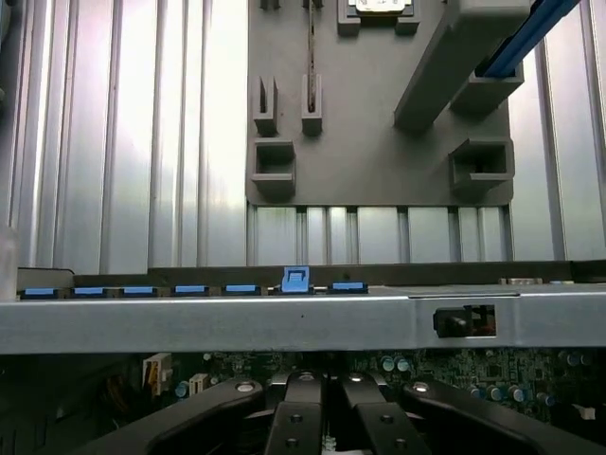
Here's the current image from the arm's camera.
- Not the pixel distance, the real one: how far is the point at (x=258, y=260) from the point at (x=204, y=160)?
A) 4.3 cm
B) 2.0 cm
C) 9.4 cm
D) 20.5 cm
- C)
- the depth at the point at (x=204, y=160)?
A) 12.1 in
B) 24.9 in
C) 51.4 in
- A)
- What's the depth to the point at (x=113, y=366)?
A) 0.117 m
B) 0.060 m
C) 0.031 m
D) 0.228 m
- D)
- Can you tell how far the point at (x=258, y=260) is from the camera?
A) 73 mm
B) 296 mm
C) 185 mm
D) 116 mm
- B)
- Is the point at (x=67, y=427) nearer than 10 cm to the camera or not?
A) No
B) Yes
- A)
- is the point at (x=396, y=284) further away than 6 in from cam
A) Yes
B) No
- A)
